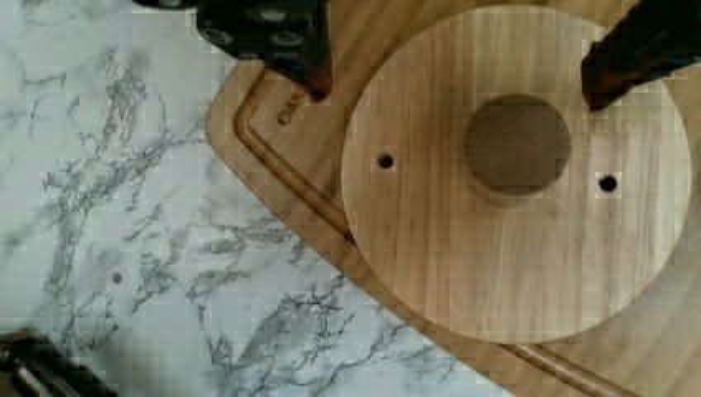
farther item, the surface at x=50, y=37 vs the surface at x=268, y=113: the surface at x=50, y=37
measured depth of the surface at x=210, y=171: 29.1 centimetres
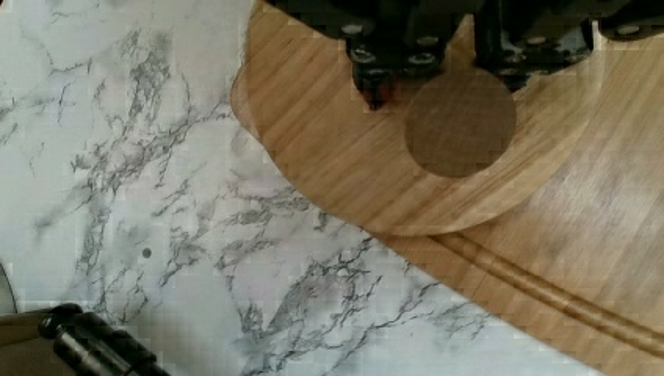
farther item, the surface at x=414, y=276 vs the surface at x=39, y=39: the surface at x=39, y=39
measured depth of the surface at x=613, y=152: 21.6 centimetres
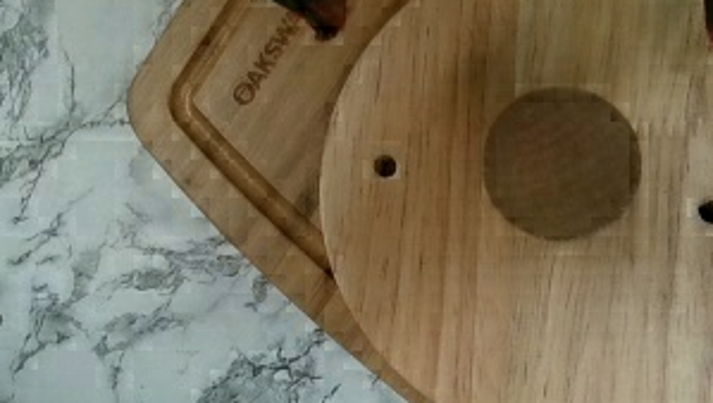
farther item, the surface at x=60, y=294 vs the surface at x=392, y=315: the surface at x=60, y=294
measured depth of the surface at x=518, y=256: 20.4 centimetres
